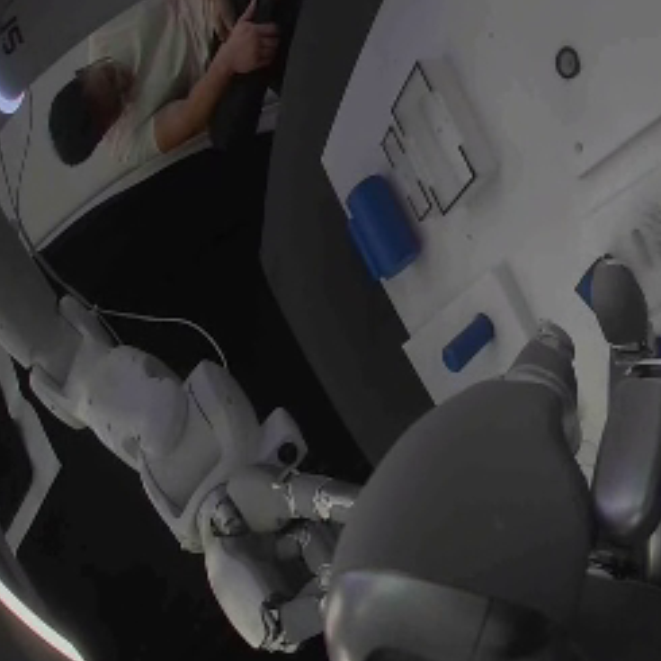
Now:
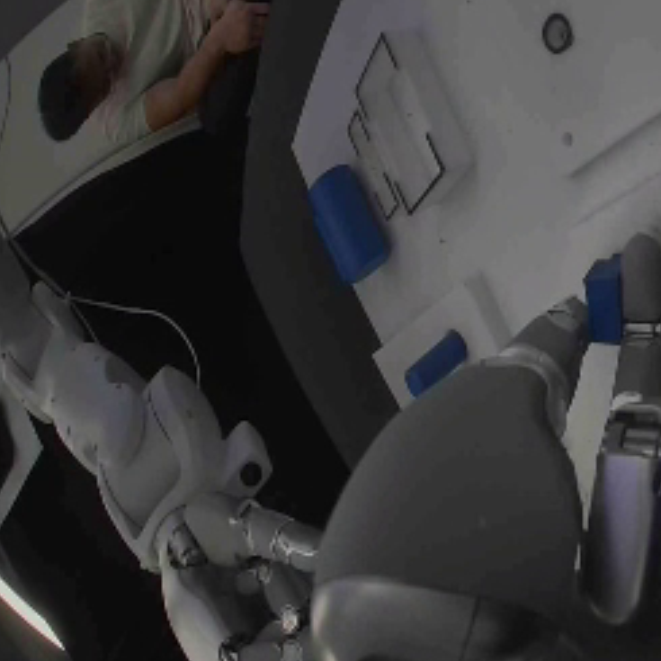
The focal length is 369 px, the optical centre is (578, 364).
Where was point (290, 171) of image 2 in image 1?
[317, 183]
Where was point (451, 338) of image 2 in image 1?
[480, 321]
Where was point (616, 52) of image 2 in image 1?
[615, 77]
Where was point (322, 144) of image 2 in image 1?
[356, 157]
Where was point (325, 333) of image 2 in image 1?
[350, 333]
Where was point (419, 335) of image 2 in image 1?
[447, 323]
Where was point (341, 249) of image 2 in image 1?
[377, 249]
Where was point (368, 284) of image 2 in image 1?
[398, 281]
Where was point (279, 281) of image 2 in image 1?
[302, 288]
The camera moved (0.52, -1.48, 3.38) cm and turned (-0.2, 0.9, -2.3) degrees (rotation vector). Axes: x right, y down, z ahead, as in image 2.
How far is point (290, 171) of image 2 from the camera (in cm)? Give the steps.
In image 1: (317, 183)
Lens distortion: too large to triangulate
Depth: about 27.0 cm
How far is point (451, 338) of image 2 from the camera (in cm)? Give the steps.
In image 1: (480, 321)
Lens distortion: too large to triangulate
Depth: about 20.4 cm
